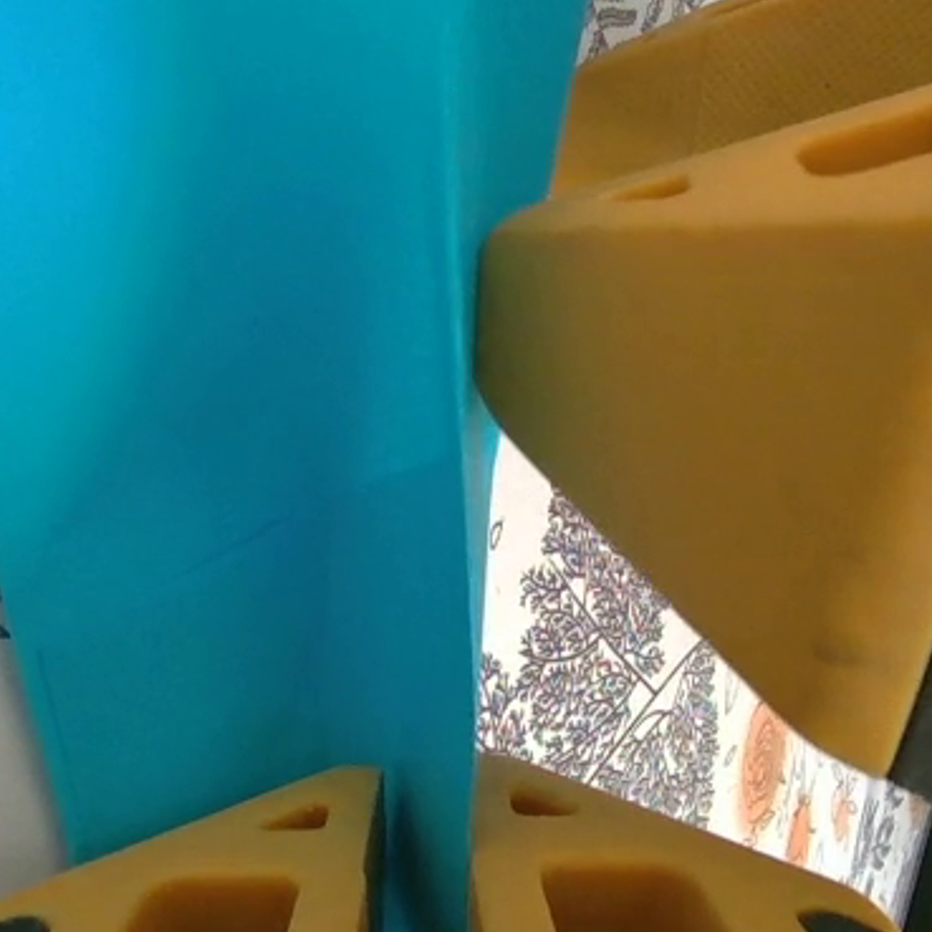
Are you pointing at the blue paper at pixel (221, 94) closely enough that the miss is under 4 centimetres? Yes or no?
No.

